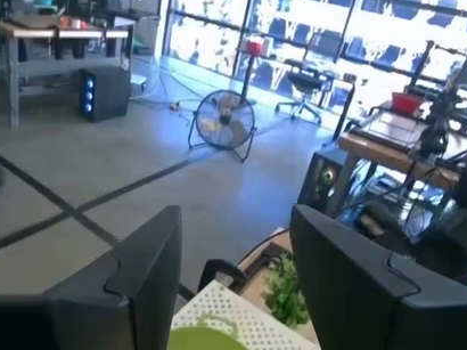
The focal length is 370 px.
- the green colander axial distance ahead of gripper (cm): 28.3
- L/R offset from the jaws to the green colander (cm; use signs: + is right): -2.6
